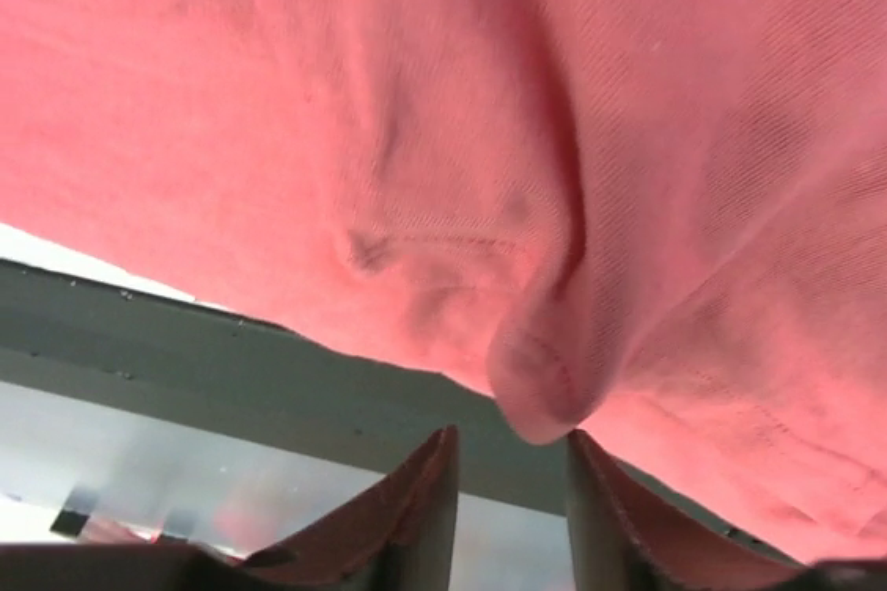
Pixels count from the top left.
lateral correction for the fabric seen at (683,217) - Right by 2.8 cm
